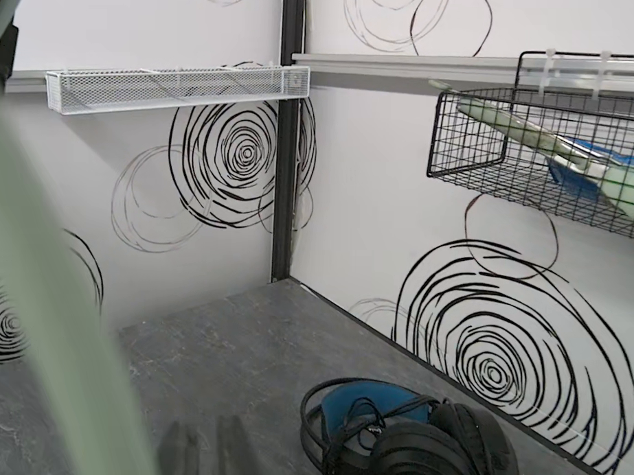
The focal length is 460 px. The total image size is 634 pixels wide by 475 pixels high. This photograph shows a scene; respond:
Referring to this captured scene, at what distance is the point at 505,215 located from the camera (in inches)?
28.03

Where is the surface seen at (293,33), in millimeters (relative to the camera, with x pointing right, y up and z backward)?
(-45, 367, -867)

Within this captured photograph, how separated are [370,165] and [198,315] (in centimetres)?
39.5

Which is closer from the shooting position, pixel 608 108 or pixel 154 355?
pixel 608 108

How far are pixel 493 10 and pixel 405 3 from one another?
0.454ft

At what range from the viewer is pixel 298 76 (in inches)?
32.85

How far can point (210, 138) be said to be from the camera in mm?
839

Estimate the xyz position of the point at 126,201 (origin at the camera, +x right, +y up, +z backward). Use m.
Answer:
(-0.333, 0.056, -0.756)

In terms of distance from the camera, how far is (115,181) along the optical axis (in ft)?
2.401

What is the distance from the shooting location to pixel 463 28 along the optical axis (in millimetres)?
682

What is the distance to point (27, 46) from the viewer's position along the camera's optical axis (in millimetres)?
571

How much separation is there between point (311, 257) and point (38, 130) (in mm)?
586

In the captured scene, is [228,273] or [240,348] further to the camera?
[228,273]

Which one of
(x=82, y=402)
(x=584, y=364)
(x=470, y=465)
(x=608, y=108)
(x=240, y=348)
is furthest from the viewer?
(x=240, y=348)

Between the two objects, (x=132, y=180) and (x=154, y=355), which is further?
(x=132, y=180)

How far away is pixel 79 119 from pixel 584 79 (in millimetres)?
661

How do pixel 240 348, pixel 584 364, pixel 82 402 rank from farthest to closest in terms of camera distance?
pixel 240 348 > pixel 584 364 > pixel 82 402

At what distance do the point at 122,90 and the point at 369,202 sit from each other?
18.47 inches

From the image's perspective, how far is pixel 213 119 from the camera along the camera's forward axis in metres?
0.832

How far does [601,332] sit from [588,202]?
21.5 cm

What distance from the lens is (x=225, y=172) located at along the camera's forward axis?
2.904 ft

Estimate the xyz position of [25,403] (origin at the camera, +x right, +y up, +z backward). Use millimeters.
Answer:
(-382, -209, -566)

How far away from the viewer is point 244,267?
983 mm
